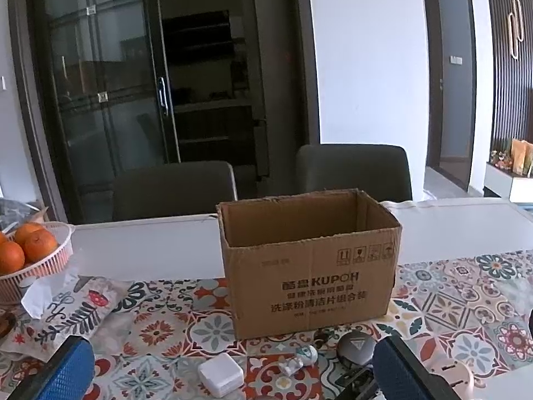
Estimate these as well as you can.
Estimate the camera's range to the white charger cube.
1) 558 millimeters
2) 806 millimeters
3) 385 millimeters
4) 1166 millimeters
3
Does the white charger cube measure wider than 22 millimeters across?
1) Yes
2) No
1
